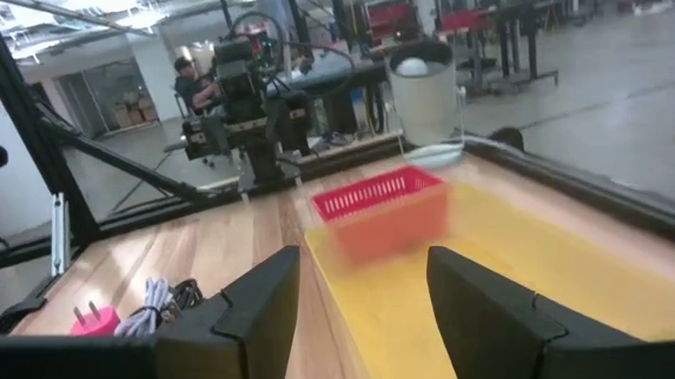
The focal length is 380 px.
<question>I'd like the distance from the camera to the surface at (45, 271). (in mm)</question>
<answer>Close to 641mm.</answer>
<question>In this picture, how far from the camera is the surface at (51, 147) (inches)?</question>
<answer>Somewhere near 25.7in.</answer>
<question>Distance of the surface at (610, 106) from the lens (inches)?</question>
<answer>130.0in.</answer>
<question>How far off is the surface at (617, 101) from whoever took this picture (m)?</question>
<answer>The depth is 3.306m.</answer>
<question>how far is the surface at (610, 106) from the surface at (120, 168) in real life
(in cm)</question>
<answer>About 384.6cm.</answer>
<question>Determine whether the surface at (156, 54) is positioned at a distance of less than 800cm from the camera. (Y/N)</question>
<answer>Y</answer>
